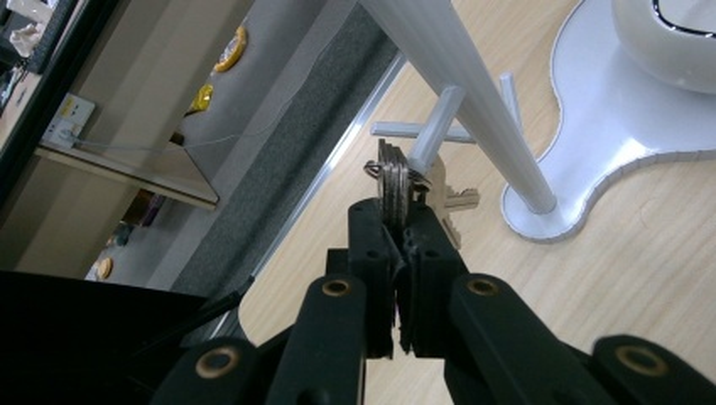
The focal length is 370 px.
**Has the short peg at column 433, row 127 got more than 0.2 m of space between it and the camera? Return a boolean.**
False

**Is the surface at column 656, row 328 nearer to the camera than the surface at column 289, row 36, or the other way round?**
The surface at column 656, row 328

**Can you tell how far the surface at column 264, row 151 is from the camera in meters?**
1.528 m

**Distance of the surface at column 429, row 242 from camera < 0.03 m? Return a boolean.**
False

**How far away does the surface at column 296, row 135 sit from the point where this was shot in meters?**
1.442 m

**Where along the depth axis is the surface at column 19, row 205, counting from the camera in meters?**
1.161 m

